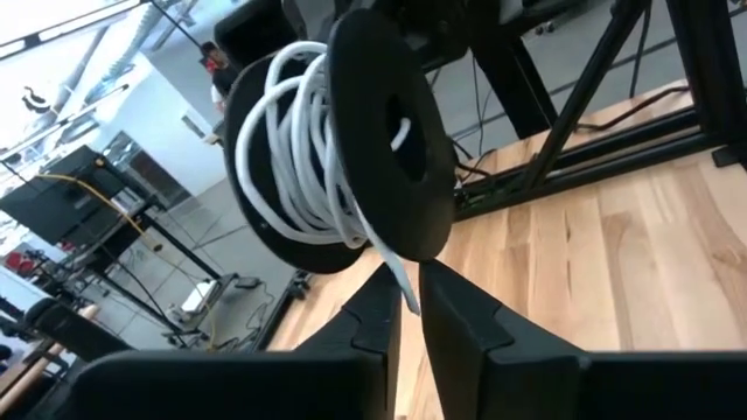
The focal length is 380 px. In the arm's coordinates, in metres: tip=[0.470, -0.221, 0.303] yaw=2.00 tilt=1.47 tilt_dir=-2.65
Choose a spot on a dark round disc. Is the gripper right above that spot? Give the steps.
Dark round disc: pixel (400, 181)
Going straight down, the gripper lands at: (411, 279)
Error right in the image ≈ 0.011 m, after correcting for the viewing angle (in raw pixels, the point is left of the landing spot)
Error up in the image ≈ 0.008 m
Image right, in the arm's axes = (cos(yaw), sin(yaw)) = (cos(2.00), sin(2.00)) = (-0.416, 0.909)
Image up, in the arm's axes = (-sin(yaw), cos(yaw)) = (-0.909, -0.416)
Move = error right · image right + error up · image up = 0.011 · (-0.416, 0.909) + 0.008 · (-0.909, -0.416) = (-0.012, 0.007) m
New position = tip + move = (0.470, -0.221) + (-0.012, 0.007) = (0.458, -0.214) m
Distance to move = √((-0.012)² + 0.007²) = 0.014 m
Lined up (within 0.02 m)? 0.014 < 0.02, so yes
